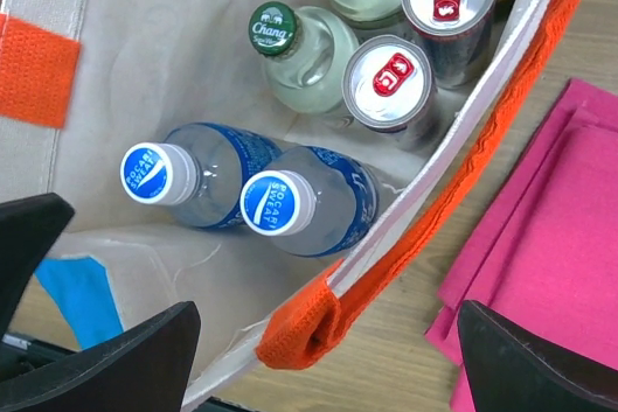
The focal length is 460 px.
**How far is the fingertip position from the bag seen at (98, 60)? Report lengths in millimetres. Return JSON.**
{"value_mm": 164}

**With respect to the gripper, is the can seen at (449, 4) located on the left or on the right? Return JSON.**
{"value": "right"}

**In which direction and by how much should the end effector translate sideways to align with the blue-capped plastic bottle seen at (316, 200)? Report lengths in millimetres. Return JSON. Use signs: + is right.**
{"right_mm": -7}

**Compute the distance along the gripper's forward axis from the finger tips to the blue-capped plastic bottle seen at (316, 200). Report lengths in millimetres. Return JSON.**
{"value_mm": 82}

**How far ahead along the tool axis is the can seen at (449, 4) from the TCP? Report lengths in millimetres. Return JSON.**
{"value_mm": 181}

